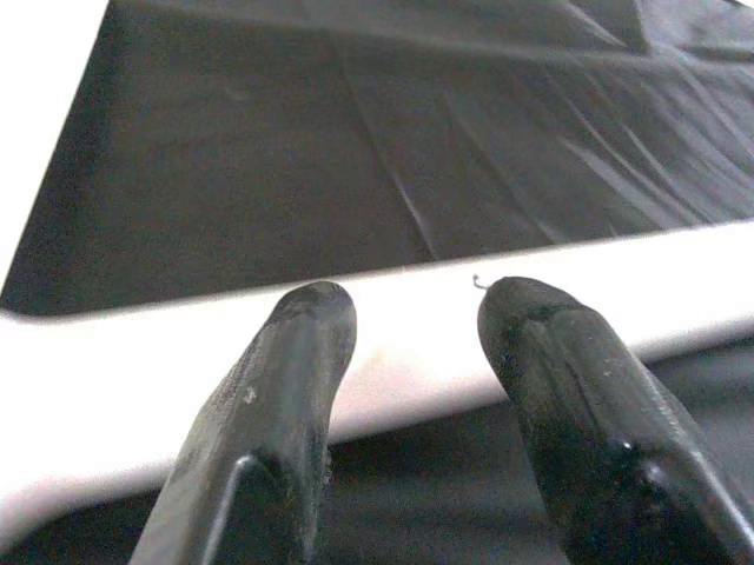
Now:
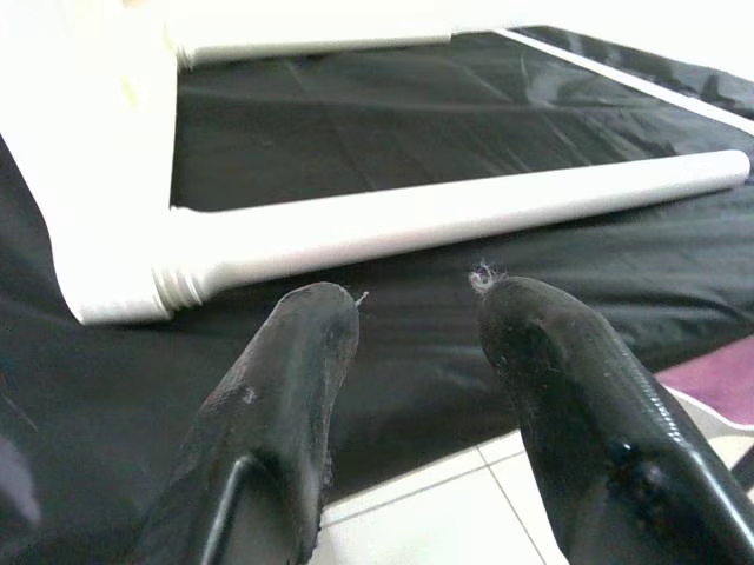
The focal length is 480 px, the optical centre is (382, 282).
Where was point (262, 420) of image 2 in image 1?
on the gripper
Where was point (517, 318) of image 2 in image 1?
on the gripper
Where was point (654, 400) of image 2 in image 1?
on the gripper
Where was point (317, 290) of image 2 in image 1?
on the gripper
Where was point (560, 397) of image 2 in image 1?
on the gripper
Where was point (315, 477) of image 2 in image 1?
on the gripper
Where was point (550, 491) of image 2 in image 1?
on the gripper
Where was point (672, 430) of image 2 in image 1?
on the gripper
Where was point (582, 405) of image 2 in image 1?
on the gripper
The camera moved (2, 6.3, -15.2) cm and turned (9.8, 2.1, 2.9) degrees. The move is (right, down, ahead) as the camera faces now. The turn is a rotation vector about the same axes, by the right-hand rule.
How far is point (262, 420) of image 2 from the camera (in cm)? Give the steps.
Same point in image 1: it moves with the camera, so can't triangulate
Depth ≈ 5.9 cm
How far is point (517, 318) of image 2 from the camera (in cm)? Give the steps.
Same point in image 1: it moves with the camera, so can't triangulate
Depth ≈ 7.7 cm
